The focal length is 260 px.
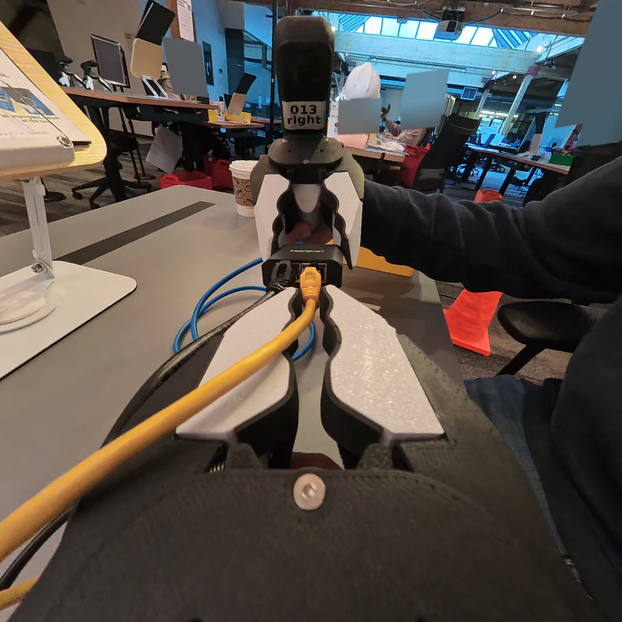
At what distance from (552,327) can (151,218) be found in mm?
737

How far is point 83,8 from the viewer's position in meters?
4.773

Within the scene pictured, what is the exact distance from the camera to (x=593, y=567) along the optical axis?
18.0cm

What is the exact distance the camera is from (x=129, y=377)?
0.861ft

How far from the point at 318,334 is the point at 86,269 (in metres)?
0.366

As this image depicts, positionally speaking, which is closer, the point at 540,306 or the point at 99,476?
the point at 99,476

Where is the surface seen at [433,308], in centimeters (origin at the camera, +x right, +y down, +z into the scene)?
(20.0, -0.5, 42.6)

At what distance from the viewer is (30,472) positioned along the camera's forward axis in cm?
19.1

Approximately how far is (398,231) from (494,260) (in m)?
0.135

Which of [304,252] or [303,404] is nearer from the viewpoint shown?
[304,252]

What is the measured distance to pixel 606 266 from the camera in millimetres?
290

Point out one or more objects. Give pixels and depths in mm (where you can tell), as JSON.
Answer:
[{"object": "black cord", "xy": [279, 279]}, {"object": "switch", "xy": [303, 266], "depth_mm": 163}, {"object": "yellow cord", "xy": [235, 366]}]

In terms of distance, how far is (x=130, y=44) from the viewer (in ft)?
16.396

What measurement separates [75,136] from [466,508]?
45.7cm

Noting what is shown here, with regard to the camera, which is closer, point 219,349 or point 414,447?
point 414,447

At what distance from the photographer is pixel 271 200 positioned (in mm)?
219

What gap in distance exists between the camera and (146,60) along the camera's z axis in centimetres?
201.0

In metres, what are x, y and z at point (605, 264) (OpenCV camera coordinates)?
(0.328, -0.051, 0.290)
